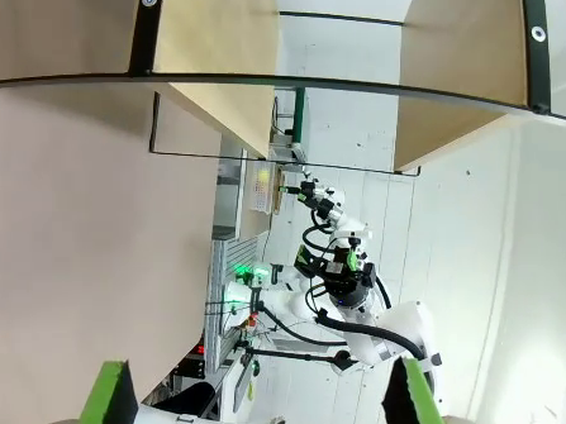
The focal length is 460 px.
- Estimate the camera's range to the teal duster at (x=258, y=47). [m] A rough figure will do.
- I can't tell, because I don't see any teal duster.
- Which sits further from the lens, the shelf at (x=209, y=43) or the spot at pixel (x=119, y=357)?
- the spot at pixel (x=119, y=357)
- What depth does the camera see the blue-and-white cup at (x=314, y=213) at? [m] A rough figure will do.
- I can't spot any blue-and-white cup.
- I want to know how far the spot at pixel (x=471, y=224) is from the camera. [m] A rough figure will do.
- ~3.5 meters
